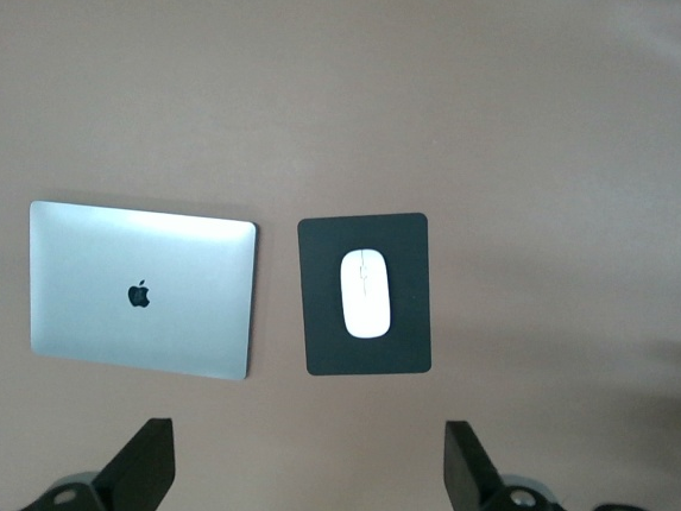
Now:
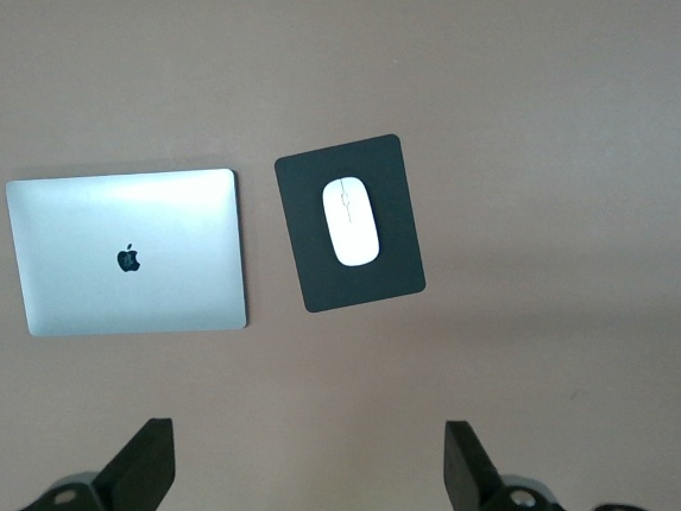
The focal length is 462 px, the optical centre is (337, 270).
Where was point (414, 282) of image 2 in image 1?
[420, 362]
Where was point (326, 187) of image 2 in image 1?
[346, 255]
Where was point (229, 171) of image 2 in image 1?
[252, 225]
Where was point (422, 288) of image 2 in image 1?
[427, 369]
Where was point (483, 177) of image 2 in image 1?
[506, 270]
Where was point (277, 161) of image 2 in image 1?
[301, 221]
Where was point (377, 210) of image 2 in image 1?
[393, 287]
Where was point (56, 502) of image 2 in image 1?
on the gripper
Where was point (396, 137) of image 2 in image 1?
[424, 216]
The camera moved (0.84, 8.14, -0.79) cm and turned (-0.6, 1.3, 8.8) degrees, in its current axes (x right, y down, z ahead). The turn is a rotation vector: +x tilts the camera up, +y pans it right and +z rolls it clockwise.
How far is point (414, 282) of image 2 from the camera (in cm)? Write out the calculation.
Same point in image 1: (420, 362)
Lens distortion: small
With the camera's turn undone = (420, 362) rotated by (0.6, -1.3, -8.8) degrees = (422, 344)
Parallax in y = 344 − 282 = 62 px
Pixels from centre = 344 − 270 = 74 px
Depth = (focal length × move down − pixels from centre × move ahead) / parallax = (462 × 8.14 − 74 × (-0.79)) / 62 = (3760.68 − (-58.46)) / 62 = 3819.14 / 62 = 61.6 cm
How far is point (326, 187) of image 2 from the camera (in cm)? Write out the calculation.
Same point in image 1: (346, 255)
Lens distortion: small
With the camera's turn undone = (346, 255) rotated by (0.6, -1.3, -8.8) degrees = (333, 250)
Parallax in y = 250 − 187 = 63 px
Pixels from centre = 250 − 270 = -20 px
Depth = (focal length × move down − pixels from centre × move ahead) / parallax = (462 × 8.14 − (-20) × (-0.79)) / 63 = (3760.68 − 15.8) / 63 = 3744.88 / 63 = 59.4 cm
